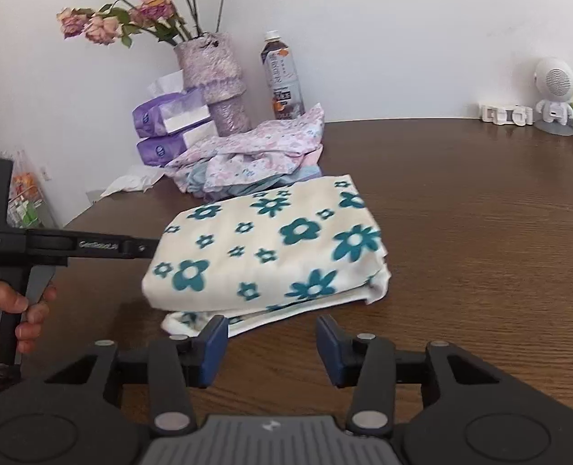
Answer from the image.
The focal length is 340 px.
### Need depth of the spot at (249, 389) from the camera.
About 195 millimetres from the camera.

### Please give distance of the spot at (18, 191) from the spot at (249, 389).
It's about 1975 millimetres.

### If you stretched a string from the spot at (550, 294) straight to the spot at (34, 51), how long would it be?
I'd say 1699 millimetres.

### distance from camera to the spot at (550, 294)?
Close to 192 millimetres.

